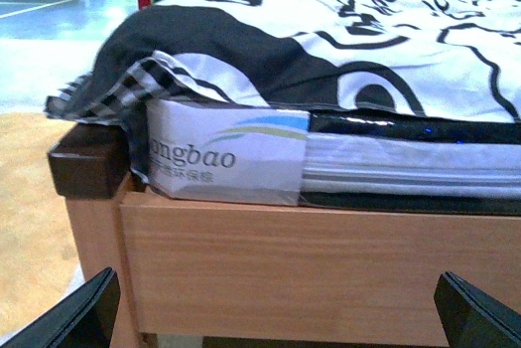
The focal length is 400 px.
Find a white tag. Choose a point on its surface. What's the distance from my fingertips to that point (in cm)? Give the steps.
Where the fingertips would meet: pixel (274, 286), depth ≈ 10.2 cm
White tag: pixel (225, 154), depth ≈ 30.8 cm
Ahead = object depth − fingertip depth = 30.8 − 10.2 = 20.6 cm
Right of the fingertips ≈ -2.0 cm
Down from the fingertips ≈ -5.8 cm
Total distance = √(ahead² + right² + down²) = √(20.6² + (-2.0)² + (-5.8)²) = 21.5 cm
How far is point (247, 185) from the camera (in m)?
0.321
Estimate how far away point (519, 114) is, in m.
0.295
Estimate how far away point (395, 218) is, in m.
0.327
